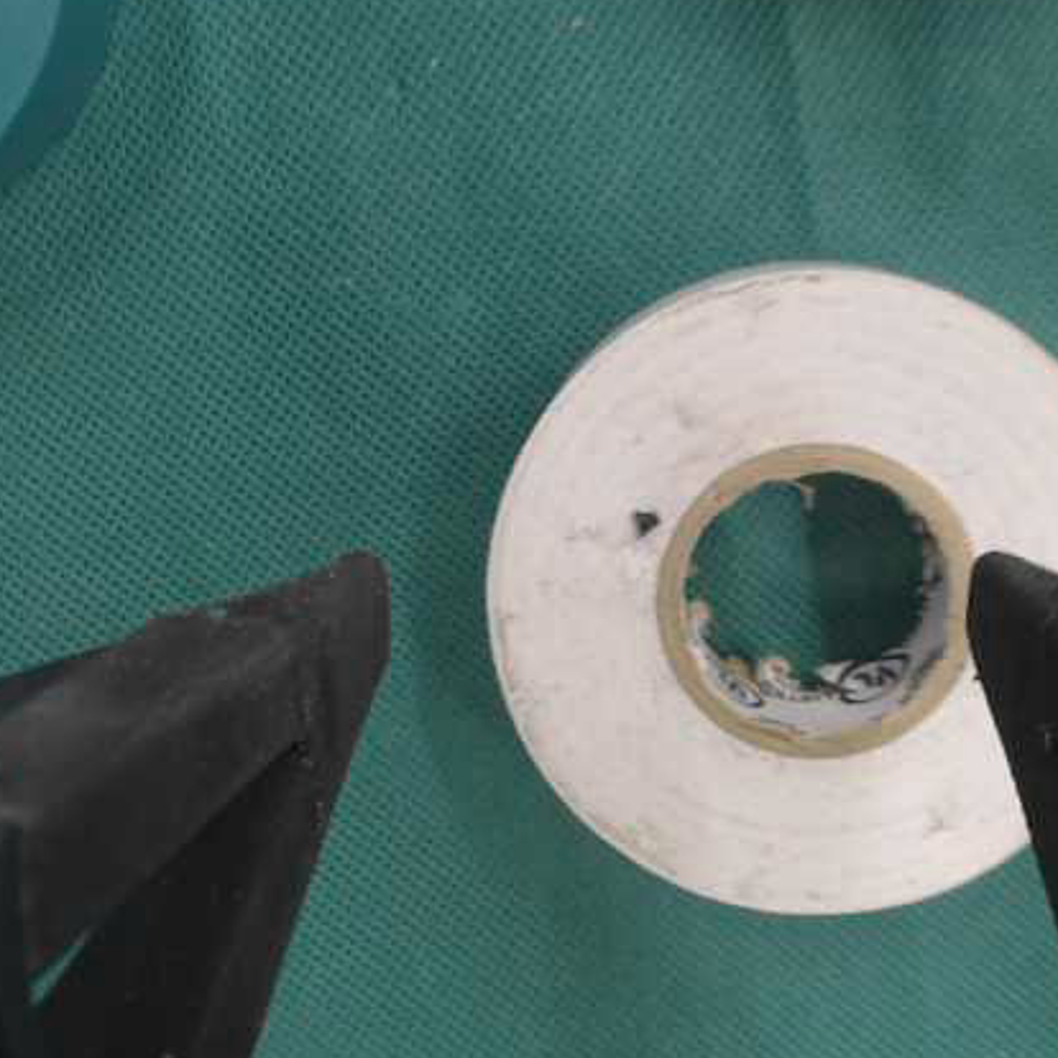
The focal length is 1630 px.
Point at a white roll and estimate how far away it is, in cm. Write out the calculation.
Pixel: (849, 793)
Edge pixels: (657, 873), (952, 295)
Size in pixels = √((952 - 657)² + (873 - 295)²) = 649 px
Actual size ≈ 7.5 cm
Depth = focal length · actual size / size in pixels = 1630 · 7.5 / 649 = 18.8 cm
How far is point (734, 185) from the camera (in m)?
0.20
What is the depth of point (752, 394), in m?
0.18
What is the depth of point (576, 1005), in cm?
21.6
